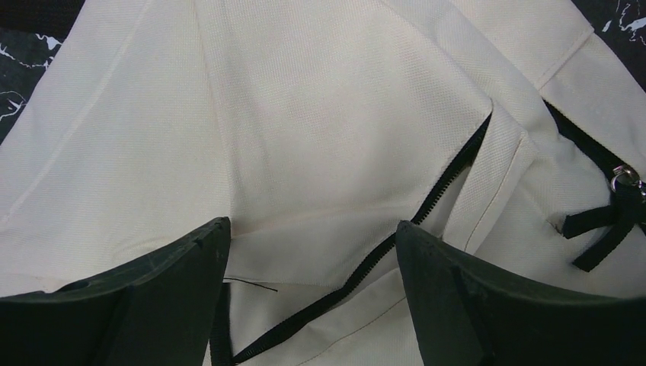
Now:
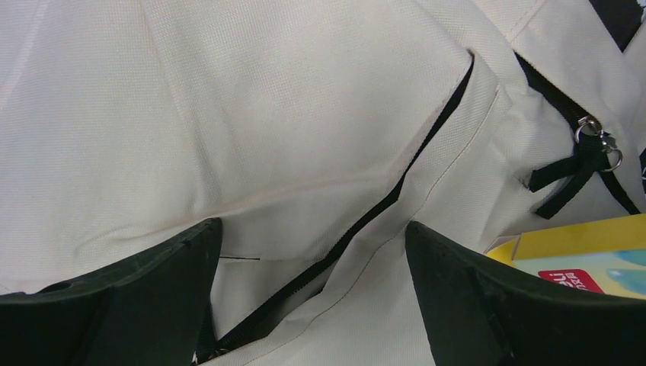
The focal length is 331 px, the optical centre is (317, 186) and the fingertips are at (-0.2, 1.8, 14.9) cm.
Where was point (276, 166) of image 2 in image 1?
[303, 192]
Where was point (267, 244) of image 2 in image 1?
[286, 267]
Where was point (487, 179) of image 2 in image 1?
[517, 222]
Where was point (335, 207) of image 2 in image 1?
[355, 234]
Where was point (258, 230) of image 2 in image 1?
[280, 252]
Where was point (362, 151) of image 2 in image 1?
[383, 184]
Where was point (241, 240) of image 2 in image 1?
[262, 262]
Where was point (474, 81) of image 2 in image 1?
[496, 126]
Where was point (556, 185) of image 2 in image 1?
[594, 235]
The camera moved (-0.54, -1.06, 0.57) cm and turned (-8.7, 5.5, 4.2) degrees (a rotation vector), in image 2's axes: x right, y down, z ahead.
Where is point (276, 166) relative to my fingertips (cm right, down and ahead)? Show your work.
Same point in image 1: (303, 192)
Lens distortion: small
Corrected for the turn = (303, 192) rotated by (8.7, -5.5, -4.2) degrees = (269, 144)
Shift in y = 144 - 166 = -22 px
Pixels from centre = 144 - 186 = -42 px
Depth = (focal length * move down - pixels from centre * move ahead) / shift = (331 * (-1.06) - (-42) * 0.57) / (-22) = (-350.86 - (-23.94)) / (-22) = -326.92 / (-22) = 14.9 cm
Right of the camera = (x - centre x) * depth / focal length = (276 - 317) * 14.9 / 331 = -1.8 cm
Down from the camera = (y - centre y) * depth / focal length = (166 - 186) * 14.9 / 331 = -0.9 cm
From the fingertips = (right, down, depth) - fingertips = (-1.8, -0.9, 14.9) - (-0.2, 1.8, 14.9) = (-1.6, -2.7, 0.0) cm
Between the fingers? no
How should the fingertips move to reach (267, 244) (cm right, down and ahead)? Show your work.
Same point in image 1: (286, 267)
Lens distortion: small
Corrected for the turn = (286, 267) rotated by (8.7, -5.5, -4.2) degrees = (259, 219)
Shift in y = 219 - 244 = -25 px
Pixels from centre = 219 - 186 = 33 px
Depth = (focal length * move down - pixels from centre * move ahead) / shift = (331 * (-1.06) - 33 * 0.57) / (-25) = (-350.86 - 18.81) / (-25) = -369.67 / (-25) = 14.8 cm
Right of the camera = (x - centre x) * depth / focal length = (267 - 317) * 14.8 / 331 = -2.2 cm
Down from the camera = (y - centre y) * depth / focal length = (244 - 186) * 14.8 / 331 = 2.6 cm
From the fingertips = (right, down, depth) - fingertips = (-2.2, 2.6, 14.8) - (-0.2, 1.8, 14.9) = (-2.0, 0.8, -0.1) cm
Between the fingers? maybe
